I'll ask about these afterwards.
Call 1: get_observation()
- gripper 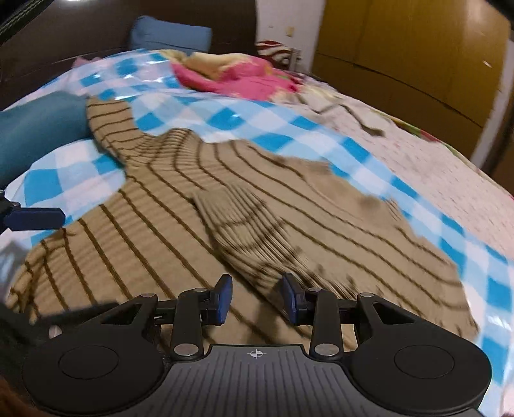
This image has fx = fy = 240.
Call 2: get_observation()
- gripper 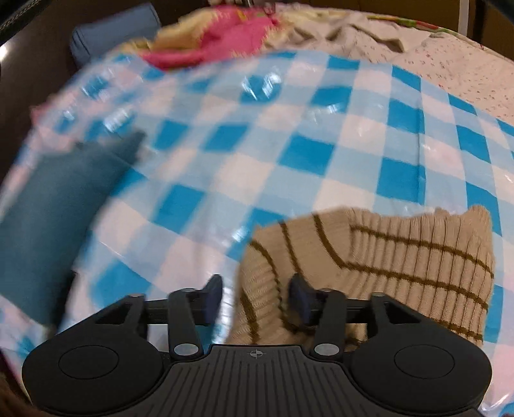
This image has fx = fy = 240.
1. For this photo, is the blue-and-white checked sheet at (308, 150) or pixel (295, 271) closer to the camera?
Pixel (295, 271).
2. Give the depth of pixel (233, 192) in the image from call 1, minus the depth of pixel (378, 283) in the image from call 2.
4.5 in.
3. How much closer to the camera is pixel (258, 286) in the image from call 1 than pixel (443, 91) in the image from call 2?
3.8 in.
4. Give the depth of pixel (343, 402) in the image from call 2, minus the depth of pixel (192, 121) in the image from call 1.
-15.0 in.
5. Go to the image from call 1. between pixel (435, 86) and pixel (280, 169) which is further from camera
Pixel (435, 86).
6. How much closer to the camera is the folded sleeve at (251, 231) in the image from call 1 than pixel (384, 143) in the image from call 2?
1.4 in.
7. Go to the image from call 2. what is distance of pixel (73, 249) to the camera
9.7 in.
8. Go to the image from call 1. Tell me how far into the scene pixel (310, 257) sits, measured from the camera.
8.1 in.
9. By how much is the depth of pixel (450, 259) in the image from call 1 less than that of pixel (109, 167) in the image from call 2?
1.8 in.
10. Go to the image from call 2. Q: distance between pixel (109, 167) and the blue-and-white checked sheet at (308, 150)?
10.0 in.
